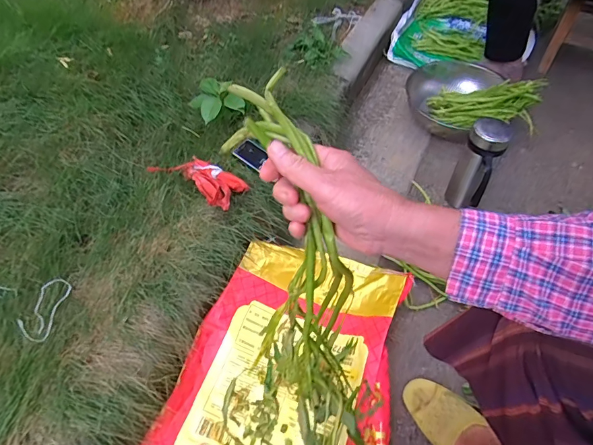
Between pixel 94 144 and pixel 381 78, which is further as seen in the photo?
pixel 381 78

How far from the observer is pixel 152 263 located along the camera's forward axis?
72.1 centimetres

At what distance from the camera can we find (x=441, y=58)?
52.33 inches

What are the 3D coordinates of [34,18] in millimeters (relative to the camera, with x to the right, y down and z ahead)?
(-809, -631, 1254)

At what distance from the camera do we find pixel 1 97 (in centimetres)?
104.8

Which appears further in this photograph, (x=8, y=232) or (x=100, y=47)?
(x=100, y=47)

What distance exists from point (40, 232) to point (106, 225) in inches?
5.06

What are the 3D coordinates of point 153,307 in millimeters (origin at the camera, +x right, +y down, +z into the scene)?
(-240, 143, 678)

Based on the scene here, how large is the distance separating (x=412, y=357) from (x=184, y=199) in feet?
1.837

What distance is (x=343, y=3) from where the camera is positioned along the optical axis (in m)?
1.472

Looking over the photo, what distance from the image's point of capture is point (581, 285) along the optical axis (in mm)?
283

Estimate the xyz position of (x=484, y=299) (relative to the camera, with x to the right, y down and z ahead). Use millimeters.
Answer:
(154, 63, 318)

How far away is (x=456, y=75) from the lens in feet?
4.060

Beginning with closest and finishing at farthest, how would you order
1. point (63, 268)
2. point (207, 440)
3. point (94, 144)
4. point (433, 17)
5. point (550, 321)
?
1. point (550, 321)
2. point (207, 440)
3. point (63, 268)
4. point (94, 144)
5. point (433, 17)

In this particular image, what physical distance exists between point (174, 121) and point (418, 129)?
26.90 inches

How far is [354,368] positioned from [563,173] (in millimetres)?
811

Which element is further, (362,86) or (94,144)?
(362,86)

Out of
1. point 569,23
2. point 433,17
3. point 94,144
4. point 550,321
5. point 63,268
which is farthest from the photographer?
point 433,17

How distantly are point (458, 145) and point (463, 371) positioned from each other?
708mm

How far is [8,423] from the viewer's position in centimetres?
59.4

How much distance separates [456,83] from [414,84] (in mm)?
129

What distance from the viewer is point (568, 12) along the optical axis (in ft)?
3.832

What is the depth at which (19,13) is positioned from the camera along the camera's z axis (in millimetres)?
1260
